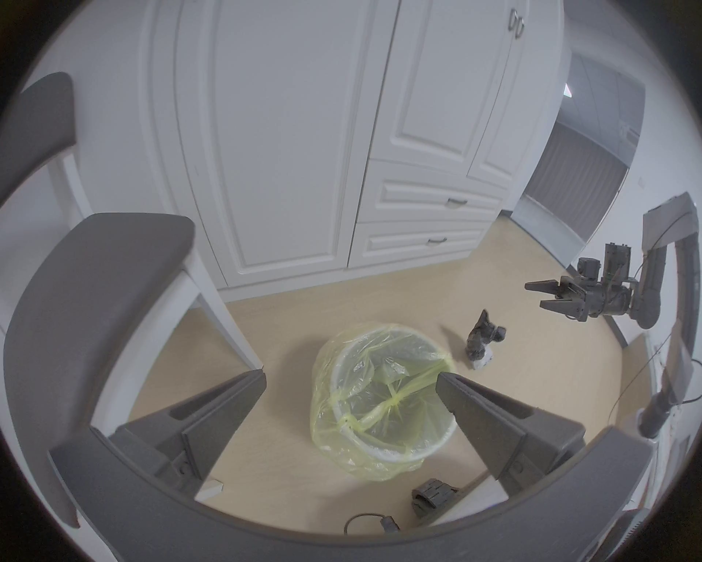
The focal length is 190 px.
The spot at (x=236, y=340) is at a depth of 32.1 centimetres.
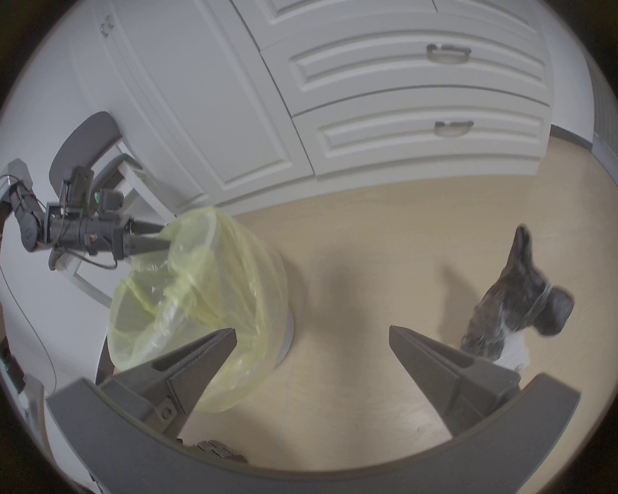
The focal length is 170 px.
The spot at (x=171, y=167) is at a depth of 50.5 centimetres.
